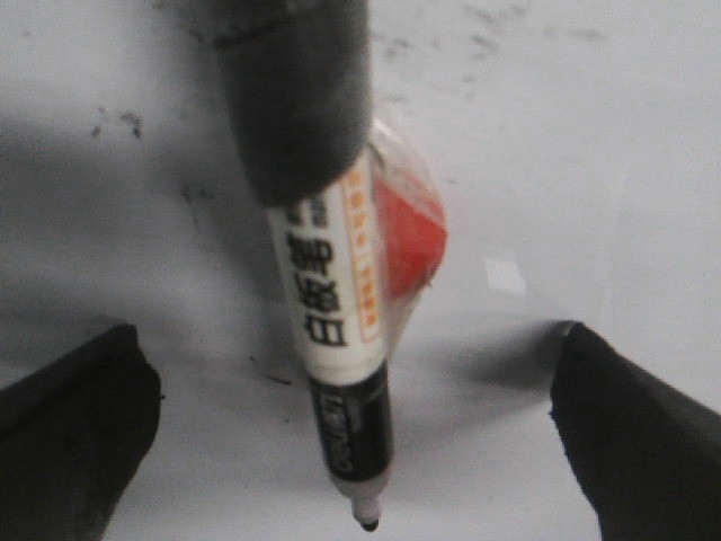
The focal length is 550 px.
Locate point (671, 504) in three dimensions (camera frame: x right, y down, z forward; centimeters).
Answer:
(3.9, 3.3, 7.0)

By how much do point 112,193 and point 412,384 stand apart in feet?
0.261

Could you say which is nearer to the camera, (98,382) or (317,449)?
(98,382)

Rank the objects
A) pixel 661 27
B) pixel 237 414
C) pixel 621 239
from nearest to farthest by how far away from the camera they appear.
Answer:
pixel 661 27, pixel 621 239, pixel 237 414

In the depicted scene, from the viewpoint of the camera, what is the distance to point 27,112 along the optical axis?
0.096m

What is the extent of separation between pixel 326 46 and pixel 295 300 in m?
0.038

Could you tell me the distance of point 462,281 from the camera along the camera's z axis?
114 mm

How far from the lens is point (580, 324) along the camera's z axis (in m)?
0.116

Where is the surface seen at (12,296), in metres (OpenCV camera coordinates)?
(-0.077, 0.011, 0.123)

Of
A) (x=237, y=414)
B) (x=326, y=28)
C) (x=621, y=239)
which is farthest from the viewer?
(x=237, y=414)

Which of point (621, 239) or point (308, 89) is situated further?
point (621, 239)

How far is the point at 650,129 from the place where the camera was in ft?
0.305

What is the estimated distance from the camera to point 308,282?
80 mm

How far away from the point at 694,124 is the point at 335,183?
63mm

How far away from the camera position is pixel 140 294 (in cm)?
12.0

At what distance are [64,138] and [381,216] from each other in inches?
2.32

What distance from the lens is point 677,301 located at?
0.115 m

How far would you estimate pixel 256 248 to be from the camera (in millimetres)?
111

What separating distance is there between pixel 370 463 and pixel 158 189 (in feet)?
0.214

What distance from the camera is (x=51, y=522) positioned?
0.245 feet

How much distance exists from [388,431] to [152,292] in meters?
0.058

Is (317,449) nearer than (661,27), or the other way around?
(661,27)

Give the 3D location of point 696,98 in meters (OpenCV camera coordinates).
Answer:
(0.054, -0.024, 0.090)
